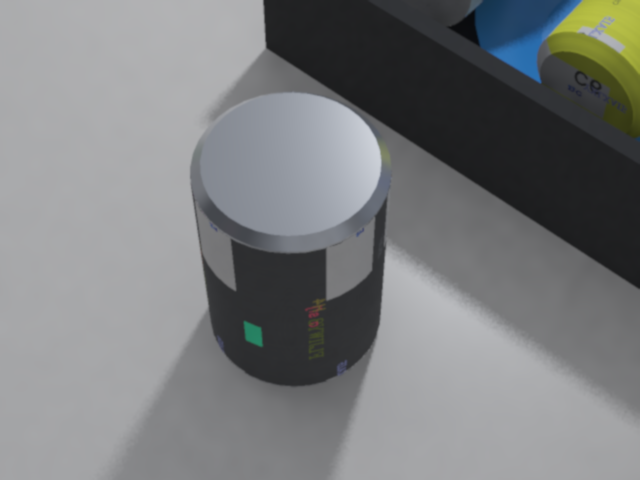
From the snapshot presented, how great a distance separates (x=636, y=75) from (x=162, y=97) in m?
0.231

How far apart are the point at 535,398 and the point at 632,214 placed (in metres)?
0.087

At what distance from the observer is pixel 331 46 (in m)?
0.587

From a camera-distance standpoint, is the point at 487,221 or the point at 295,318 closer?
the point at 295,318

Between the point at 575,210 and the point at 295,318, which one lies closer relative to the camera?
the point at 295,318

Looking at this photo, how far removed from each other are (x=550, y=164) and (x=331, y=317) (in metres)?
0.127

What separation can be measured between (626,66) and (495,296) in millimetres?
114

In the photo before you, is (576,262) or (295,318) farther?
(576,262)

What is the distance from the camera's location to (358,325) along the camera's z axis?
495 mm

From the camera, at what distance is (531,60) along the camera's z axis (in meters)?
0.609

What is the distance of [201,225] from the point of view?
1.485 feet

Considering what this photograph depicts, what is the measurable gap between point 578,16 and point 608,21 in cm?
1.6

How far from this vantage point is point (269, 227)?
43.2 cm

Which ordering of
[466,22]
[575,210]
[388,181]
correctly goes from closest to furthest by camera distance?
1. [388,181]
2. [575,210]
3. [466,22]

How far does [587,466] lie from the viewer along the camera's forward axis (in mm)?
500

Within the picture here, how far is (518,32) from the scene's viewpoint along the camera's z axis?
24.30 inches

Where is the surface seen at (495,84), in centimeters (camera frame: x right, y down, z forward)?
(7.4, -6.6, 52.1)

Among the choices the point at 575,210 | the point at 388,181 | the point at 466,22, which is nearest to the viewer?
the point at 388,181

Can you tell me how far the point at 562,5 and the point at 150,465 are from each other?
319 mm

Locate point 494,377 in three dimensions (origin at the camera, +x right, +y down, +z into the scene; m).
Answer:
(0.074, 0.058, 0.523)

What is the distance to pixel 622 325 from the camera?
21.14 inches

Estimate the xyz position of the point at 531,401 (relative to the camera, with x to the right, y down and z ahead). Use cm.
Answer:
(8.9, 6.8, 51.6)

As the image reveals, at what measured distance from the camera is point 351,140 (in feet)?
1.490
